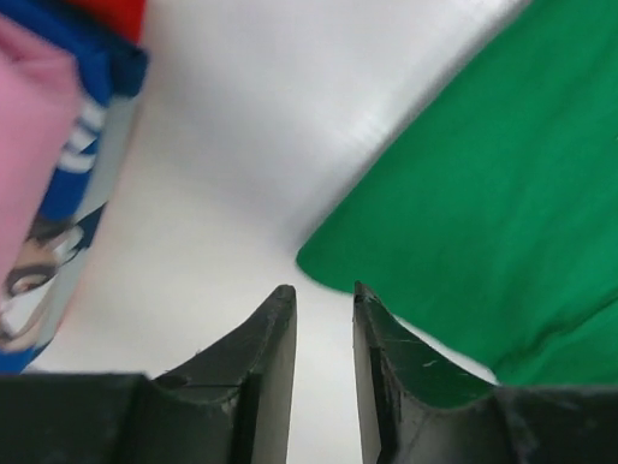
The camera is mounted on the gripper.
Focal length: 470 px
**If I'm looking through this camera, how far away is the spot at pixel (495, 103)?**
6.9 in

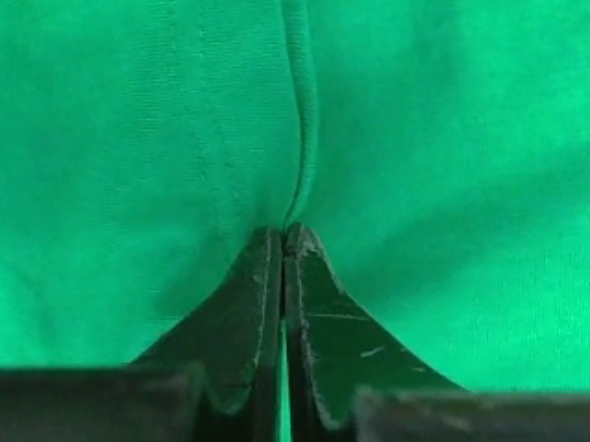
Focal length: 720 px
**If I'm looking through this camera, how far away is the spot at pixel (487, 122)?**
5.3 in

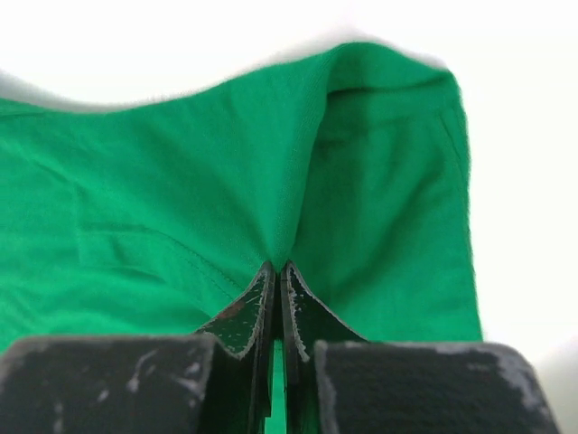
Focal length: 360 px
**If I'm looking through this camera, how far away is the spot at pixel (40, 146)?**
7.0 in

